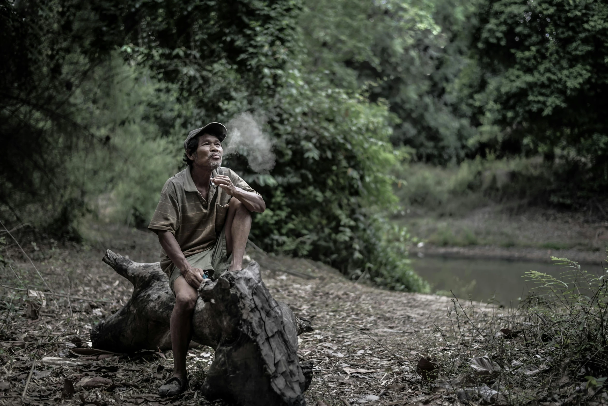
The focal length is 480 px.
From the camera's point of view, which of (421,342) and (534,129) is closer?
(421,342)

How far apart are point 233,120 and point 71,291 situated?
3.33m

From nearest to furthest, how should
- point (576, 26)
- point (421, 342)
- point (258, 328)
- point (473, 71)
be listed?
point (258, 328), point (421, 342), point (576, 26), point (473, 71)

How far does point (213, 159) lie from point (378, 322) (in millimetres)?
2685

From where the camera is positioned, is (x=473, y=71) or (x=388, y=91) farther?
(x=388, y=91)

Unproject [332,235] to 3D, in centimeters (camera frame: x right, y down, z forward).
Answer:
(49, 56, 834)

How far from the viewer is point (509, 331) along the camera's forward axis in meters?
3.57

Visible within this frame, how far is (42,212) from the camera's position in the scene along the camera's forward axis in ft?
25.6

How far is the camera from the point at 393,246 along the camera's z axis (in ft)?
31.1

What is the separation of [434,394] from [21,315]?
3432 millimetres

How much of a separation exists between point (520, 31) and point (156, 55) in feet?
23.9

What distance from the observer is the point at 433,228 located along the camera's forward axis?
54.3 feet

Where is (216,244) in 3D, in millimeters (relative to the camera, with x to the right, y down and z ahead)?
(-593, 280, 3260)

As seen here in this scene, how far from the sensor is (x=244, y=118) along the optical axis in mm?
7340

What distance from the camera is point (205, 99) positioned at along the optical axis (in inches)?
297

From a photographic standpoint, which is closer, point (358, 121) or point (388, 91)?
point (358, 121)

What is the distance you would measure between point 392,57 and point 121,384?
55.5ft

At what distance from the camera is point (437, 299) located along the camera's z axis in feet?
19.9

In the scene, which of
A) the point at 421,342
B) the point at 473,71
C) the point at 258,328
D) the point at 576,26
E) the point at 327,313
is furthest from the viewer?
the point at 473,71

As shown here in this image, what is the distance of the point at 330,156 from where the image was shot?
7746mm

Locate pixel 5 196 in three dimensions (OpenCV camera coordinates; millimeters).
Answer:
(-4574, -105, 7355)

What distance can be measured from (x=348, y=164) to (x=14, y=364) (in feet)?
19.7

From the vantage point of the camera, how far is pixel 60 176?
7.82 metres
